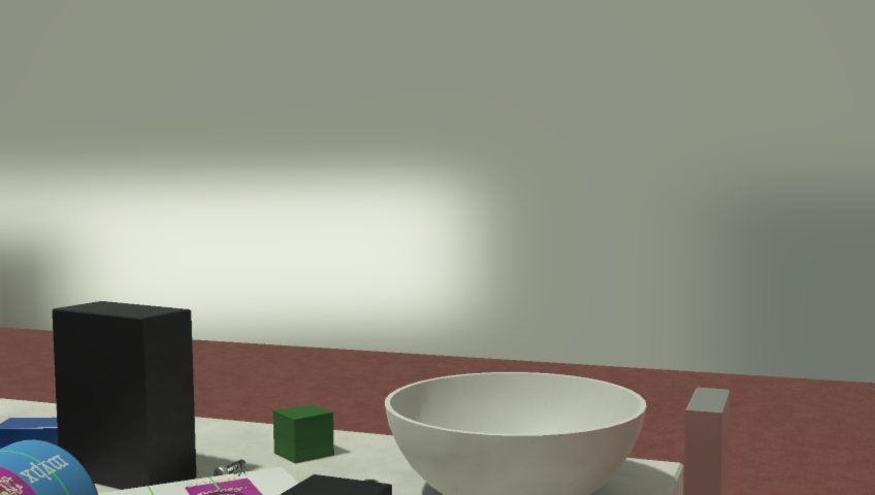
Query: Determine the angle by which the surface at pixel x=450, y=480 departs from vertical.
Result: 32°.
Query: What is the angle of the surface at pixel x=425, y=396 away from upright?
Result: 11°.
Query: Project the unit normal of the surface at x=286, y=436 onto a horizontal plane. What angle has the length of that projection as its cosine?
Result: 0°.
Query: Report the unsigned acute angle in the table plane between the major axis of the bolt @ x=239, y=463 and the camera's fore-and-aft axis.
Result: 23°.
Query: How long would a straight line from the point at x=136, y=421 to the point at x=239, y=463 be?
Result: 75 mm.
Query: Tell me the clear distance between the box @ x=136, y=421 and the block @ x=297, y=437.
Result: 63 mm.
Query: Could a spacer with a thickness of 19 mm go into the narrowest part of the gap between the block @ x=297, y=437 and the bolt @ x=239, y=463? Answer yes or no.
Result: Yes.
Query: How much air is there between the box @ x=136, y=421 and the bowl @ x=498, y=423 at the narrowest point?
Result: 123 mm.
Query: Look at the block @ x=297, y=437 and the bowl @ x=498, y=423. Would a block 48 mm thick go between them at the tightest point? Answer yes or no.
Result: Yes.
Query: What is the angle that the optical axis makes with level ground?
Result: 5°.
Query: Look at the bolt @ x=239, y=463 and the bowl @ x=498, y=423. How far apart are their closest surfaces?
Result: 109 mm.
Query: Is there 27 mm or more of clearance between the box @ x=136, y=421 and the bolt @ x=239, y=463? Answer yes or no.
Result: No.
